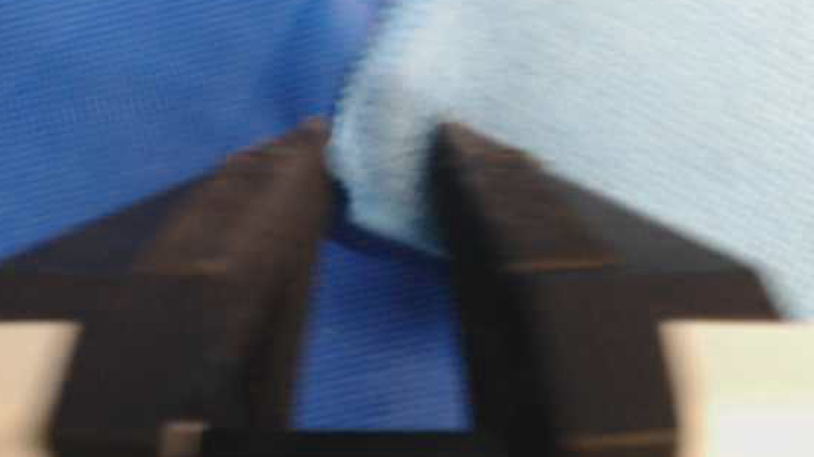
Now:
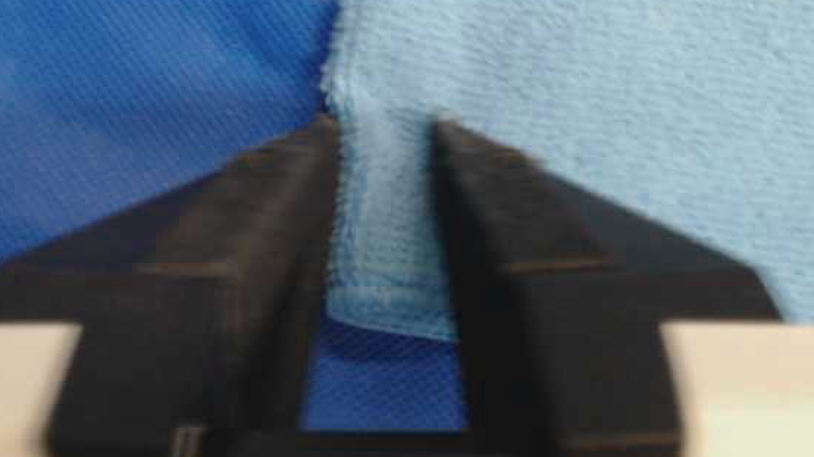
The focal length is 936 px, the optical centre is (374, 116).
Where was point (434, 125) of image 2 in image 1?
moved
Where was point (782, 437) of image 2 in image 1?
on the gripper
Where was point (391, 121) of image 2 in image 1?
moved
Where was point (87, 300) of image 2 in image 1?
on the gripper
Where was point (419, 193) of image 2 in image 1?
moved
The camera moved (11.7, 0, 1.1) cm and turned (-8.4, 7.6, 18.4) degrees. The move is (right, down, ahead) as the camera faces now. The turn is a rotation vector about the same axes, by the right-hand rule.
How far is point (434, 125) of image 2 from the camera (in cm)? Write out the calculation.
Match in image 1: it moved, so can't triangulate
Depth by eye: about 14.8 cm
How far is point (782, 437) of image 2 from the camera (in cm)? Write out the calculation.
Match in image 1: it moves with the camera, so can't triangulate
Depth by eye: about 8.1 cm
